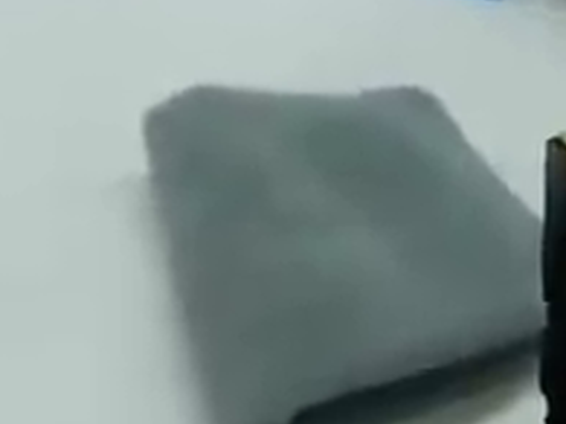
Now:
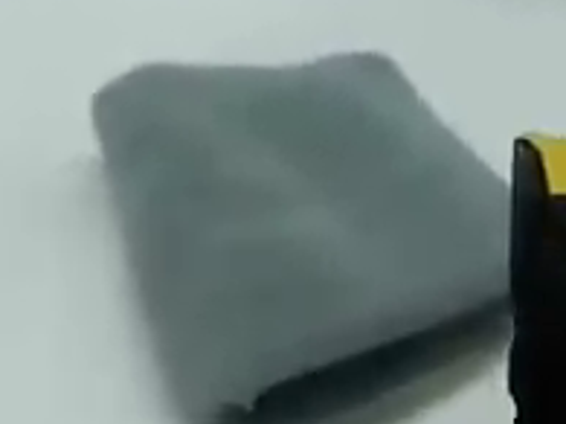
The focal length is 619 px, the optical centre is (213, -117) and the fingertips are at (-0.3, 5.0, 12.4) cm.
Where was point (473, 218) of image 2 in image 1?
[510, 254]
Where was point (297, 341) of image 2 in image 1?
[336, 363]
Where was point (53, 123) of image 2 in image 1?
[99, 137]
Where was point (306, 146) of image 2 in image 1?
[352, 175]
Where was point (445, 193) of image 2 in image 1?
[485, 229]
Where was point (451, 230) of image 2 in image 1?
[488, 265]
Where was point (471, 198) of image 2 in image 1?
[509, 235]
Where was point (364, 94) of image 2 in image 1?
[409, 128]
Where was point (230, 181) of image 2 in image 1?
[277, 205]
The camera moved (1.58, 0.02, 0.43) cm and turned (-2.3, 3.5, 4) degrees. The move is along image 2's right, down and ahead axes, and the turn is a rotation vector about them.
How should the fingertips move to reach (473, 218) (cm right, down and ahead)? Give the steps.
In image 1: (510, 254)
Lens distortion: too large to triangulate
Estimated depth ≈ 22.9 cm
Right of the camera ≈ 11.6 cm
Down from the camera ≈ 15.0 cm
From the fingertips = (right, down, depth) - fingertips = (11.6, 15.0, 22.9) - (-0.3, 5.0, 12.4) = (11.9, 10.0, 10.5) cm
Would the fingertips close on that exact spot? no
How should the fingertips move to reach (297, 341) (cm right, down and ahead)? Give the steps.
In image 1: (336, 363)
Lens distortion: too large to triangulate
Estimated depth ≈ 17.5 cm
Right of the camera ≈ 3.0 cm
Down from the camera ≈ 16.4 cm
From the fingertips = (right, down, depth) - fingertips = (3.0, 16.4, 17.5) - (-0.3, 5.0, 12.4) = (3.3, 11.4, 5.1) cm
Would the fingertips close on that exact spot? no
